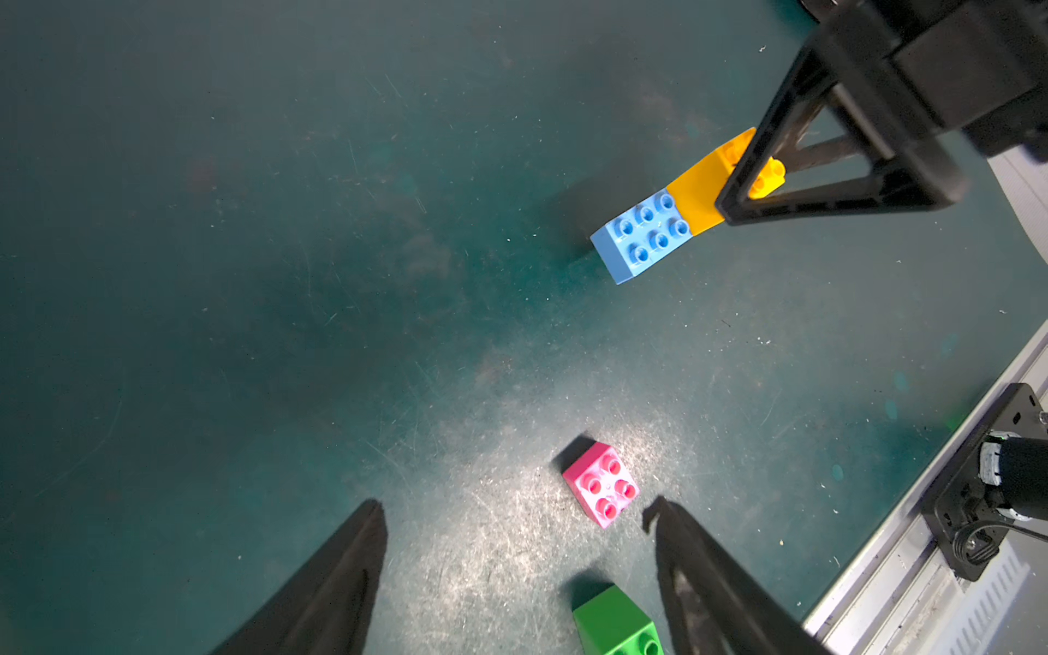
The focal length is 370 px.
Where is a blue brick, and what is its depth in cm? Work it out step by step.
Pixel: (645, 233)
Opposite edges: (603, 260), (679, 214)
Span in pixels = √((679 - 603)² + (260 - 214)²) = 89 px
Real span ≈ 4.9 cm
Distance = focal length × real span / span in pixels = 370 × 4.9 / 89 = 20.4 cm
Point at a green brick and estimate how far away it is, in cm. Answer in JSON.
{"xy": [617, 629], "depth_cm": 19.2}
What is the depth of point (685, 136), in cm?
29.5
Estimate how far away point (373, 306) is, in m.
0.209
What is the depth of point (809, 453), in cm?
28.2
